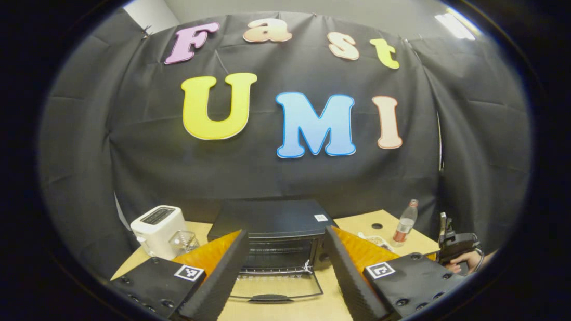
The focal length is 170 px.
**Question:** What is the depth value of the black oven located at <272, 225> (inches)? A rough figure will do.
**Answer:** about 16 in

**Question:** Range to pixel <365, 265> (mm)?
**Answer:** about 71 mm

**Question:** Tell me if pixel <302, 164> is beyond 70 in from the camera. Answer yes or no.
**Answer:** no

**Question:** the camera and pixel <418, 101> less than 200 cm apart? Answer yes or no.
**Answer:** yes

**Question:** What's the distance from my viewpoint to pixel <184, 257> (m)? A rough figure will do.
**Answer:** about 0.08 m

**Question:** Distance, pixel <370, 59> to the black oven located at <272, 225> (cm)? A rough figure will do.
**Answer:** about 102 cm

